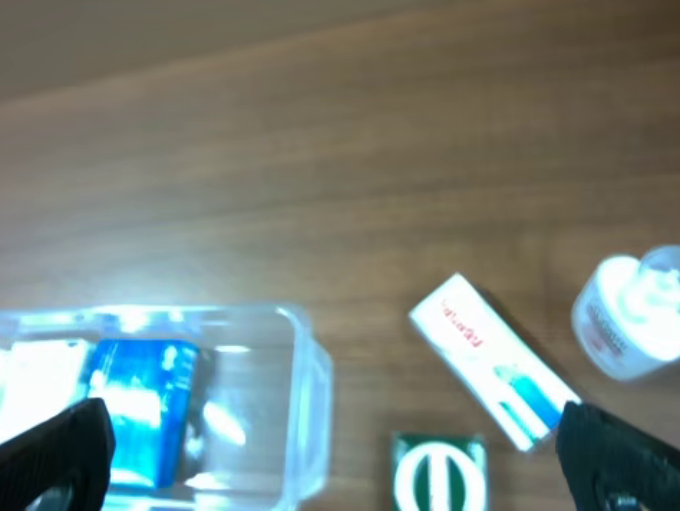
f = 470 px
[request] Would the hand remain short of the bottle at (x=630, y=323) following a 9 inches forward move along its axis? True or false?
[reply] False
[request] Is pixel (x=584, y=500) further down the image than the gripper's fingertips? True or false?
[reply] True
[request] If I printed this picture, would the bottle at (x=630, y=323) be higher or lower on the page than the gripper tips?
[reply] Higher
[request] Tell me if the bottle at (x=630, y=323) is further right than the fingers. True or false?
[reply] True
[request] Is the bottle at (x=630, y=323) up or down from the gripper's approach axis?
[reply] Down
